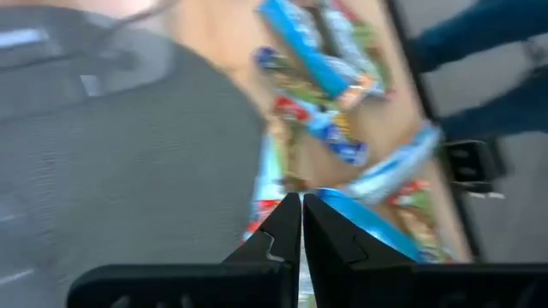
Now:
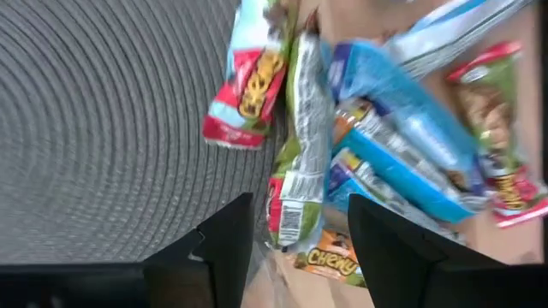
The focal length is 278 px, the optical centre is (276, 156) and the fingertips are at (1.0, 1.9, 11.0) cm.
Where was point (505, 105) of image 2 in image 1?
[428, 219]
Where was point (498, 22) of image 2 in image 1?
[408, 174]
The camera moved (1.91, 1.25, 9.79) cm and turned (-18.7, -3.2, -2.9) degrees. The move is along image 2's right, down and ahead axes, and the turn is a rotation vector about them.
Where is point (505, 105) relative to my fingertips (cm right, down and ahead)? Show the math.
In image 1: (428, 219)
Lens distortion: small
Without the rotation = (428, 219) rotated by (18.7, 3.2, 2.9) degrees = (444, 136)
Shift in x = 444 - 505 = -61 px
Pixels from centre = 444 - 276 = 168 px
Depth = (focal length × move right - pixels from centre × move ahead) / shift = (278 × 1.91 - 168 × 9.79) / (-61) = (530.98 - 1644.72) / (-61) = -1113.74 / (-61) = 18.3 cm
Right of the camera ≈ 15.3 cm
Down from the camera ≈ -3.4 cm
Offset = (right, down, depth) - fingertips = (15.3, -3.4, 18.3) - (1.0, 1.9, 11.0) = (14.3, -5.3, 7.3) cm
Would the fingertips close on that exact spot? no
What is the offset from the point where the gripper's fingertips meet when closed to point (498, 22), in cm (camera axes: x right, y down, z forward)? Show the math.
In image 1: (408, 174)
Lens distortion: small
Without the rotation = (408, 174) rotated by (18.7, 3.2, 2.9) degrees = (433, 88)
Shift in y = 88 - 22 = 66 px
Pixels from centre = 88 - 156 = -68 px
Depth = (focal length × move down - pixels from centre × move ahead) / shift = (278 × 1.25 - (-68) × 9.79) / 66 = (347.5 - (-665.72)) / 66 = 1013.22 / 66 = 15.4 cm
Right of the camera ≈ 12.5 cm
Down from the camera ≈ -7.5 cm
Offset = (right, down, depth) - fingertips = (12.5, -7.5, 15.4) - (1.0, 1.9, 11.0) = (11.5, -9.4, 4.4) cm
Would the fingertips close on that exact spot? no
